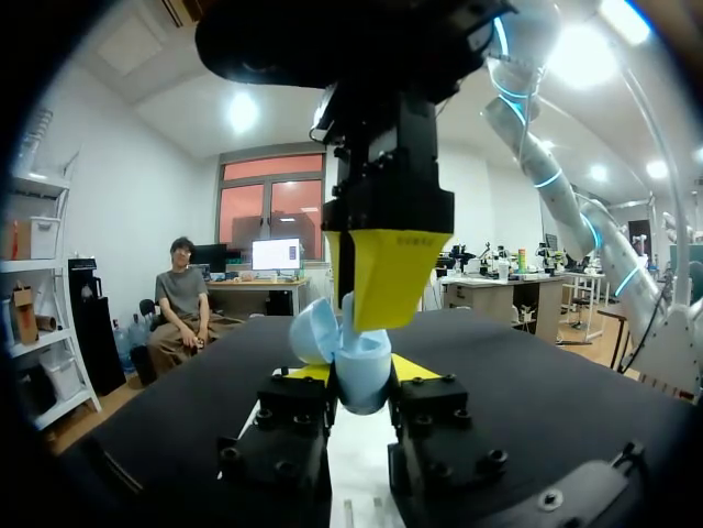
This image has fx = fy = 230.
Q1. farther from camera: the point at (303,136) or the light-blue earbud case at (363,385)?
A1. The point at (303,136)

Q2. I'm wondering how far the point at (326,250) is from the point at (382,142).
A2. Roughly 2870 millimeters

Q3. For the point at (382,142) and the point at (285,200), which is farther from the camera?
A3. The point at (285,200)

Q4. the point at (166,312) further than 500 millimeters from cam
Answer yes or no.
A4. Yes

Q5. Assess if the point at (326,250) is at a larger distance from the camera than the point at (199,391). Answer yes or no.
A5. Yes

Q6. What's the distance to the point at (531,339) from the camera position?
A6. Roughly 361 millimeters

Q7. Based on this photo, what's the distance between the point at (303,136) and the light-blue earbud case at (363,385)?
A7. Roughly 3082 millimeters

